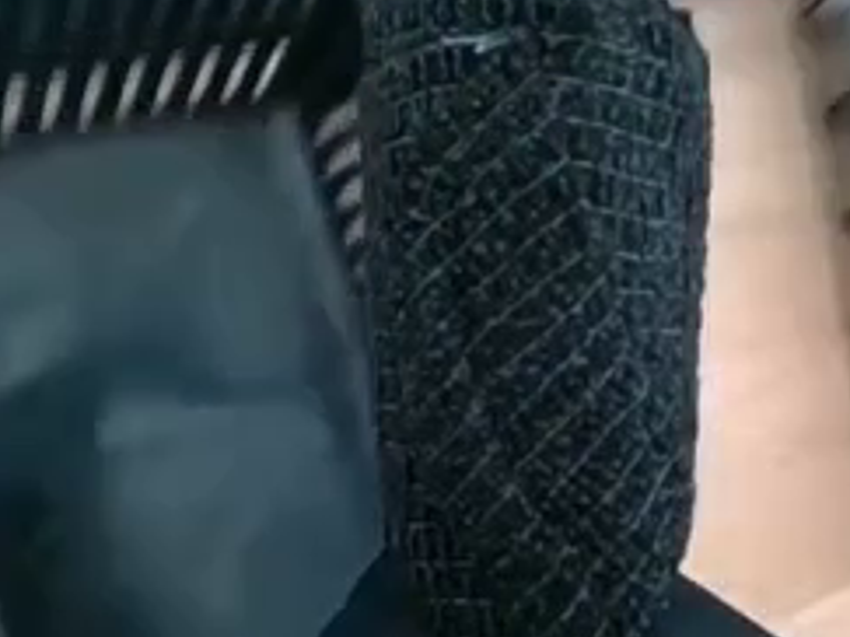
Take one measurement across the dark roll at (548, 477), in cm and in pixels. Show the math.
Actual size ≈ 2.2 cm
Edge pixels: (383, 477), (690, 477)
Size in pixels = 690 - 383 = 307 px
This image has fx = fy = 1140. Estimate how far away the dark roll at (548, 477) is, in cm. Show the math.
Depth = focal length × actual size / size in pixels = 1140 × 2.2 / 307 = 8.2 cm
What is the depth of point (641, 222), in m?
0.08
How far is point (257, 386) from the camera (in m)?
0.21
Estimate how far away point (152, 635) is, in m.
0.20
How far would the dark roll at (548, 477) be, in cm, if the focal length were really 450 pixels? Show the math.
Depth = focal length × actual size / size in pixels = 450 × 2.2 / 307 = 3.2 cm
